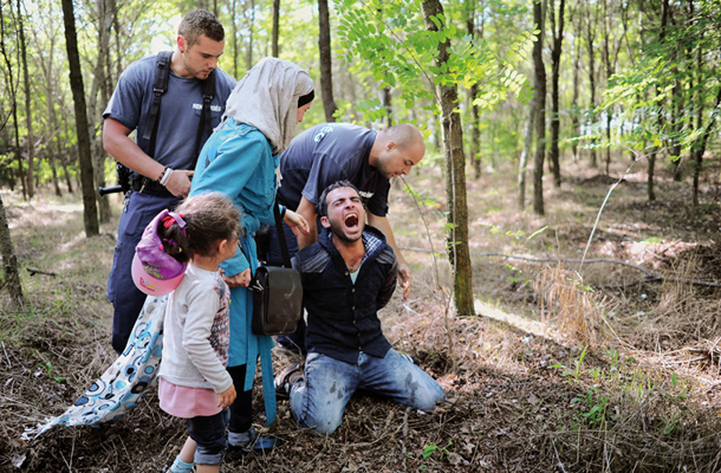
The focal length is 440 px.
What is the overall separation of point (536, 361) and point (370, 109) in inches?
93.6

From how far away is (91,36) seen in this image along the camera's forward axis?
45.6ft

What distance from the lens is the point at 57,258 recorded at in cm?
720

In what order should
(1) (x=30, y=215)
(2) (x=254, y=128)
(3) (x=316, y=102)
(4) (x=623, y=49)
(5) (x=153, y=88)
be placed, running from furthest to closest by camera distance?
(3) (x=316, y=102) → (4) (x=623, y=49) → (1) (x=30, y=215) → (5) (x=153, y=88) → (2) (x=254, y=128)

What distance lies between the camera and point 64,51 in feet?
58.5

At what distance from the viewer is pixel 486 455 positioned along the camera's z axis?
8.41 feet

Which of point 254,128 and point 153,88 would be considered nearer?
point 254,128

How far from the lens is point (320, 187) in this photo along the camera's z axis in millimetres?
3248

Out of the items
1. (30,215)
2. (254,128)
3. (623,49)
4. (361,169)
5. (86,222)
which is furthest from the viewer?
(623,49)

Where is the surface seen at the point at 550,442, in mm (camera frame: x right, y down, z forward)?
(1087, 1181, 2525)

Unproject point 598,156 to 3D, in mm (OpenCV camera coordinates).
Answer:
(12018, -4026, 22250)

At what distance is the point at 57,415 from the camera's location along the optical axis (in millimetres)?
2840

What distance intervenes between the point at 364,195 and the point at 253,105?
1.28 metres

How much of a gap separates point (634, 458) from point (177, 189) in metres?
2.98

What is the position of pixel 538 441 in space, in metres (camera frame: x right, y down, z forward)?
(1.04, 1.20, 2.58)

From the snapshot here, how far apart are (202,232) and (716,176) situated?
1298 cm

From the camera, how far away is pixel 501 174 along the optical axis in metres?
17.7

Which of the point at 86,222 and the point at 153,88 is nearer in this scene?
the point at 153,88

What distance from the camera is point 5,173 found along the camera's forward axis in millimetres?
22500

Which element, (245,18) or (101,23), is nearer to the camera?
(101,23)

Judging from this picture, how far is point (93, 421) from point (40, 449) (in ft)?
1.16

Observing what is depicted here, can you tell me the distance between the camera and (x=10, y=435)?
2527 millimetres

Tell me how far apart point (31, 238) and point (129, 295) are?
340 inches
